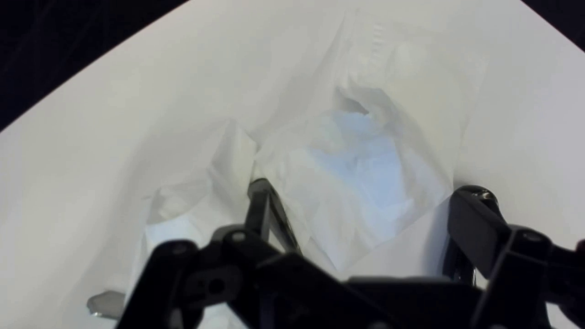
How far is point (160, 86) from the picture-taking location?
218 mm

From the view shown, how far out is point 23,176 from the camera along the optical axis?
0.699ft

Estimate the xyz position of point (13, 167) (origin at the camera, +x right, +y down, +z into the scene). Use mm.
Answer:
(-178, 1, 211)

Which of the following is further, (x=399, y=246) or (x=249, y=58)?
(x=399, y=246)

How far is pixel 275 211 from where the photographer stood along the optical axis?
0.229 m

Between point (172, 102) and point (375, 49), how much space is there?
144 mm

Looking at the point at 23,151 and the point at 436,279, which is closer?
the point at 436,279

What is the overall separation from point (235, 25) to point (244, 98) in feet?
0.156

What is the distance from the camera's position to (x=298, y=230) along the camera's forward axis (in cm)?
23.4

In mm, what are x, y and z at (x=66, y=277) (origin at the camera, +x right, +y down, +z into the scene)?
(-153, 75, 224)

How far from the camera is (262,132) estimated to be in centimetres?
23.2

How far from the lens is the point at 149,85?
0.713 feet

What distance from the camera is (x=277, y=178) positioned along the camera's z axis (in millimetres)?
223

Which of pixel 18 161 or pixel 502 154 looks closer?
pixel 18 161

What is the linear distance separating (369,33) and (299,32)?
5.0cm

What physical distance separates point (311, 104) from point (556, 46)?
196 millimetres

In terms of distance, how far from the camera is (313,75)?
0.233m
